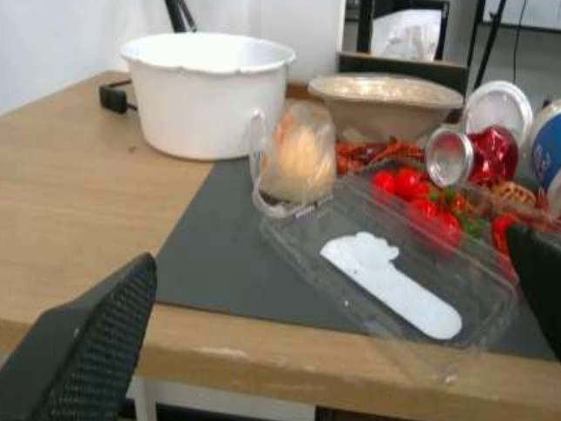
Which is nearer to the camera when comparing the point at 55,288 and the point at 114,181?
the point at 55,288

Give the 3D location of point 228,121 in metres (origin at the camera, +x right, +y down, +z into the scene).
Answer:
(-0.058, -0.076, 0.496)

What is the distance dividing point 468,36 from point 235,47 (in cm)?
227.4

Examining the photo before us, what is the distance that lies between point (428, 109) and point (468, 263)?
0.22 metres

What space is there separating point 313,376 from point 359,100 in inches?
12.32

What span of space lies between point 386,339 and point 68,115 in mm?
551

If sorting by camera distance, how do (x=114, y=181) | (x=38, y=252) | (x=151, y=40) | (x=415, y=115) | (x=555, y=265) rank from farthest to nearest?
(x=151, y=40)
(x=415, y=115)
(x=114, y=181)
(x=38, y=252)
(x=555, y=265)

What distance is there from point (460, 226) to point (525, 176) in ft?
0.67

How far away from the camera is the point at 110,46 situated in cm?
87.3

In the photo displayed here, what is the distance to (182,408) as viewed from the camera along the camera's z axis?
1.14 m

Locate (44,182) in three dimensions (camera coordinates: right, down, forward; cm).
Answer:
(-24.3, -2.1, 44.4)

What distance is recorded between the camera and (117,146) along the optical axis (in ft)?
1.78

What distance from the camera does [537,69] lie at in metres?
2.71

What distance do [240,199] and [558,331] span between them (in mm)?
361

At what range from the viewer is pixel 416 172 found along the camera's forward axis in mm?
437

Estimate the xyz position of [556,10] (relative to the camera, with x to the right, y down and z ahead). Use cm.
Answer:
(158.4, -85.8, 235.6)

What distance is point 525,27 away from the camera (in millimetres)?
2404

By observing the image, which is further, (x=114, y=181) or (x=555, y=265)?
(x=114, y=181)

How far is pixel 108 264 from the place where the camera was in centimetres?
33.2

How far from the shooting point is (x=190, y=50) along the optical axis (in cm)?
63.9

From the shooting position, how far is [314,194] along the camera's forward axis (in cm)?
41.6

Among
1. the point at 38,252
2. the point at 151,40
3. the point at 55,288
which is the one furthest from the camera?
the point at 151,40
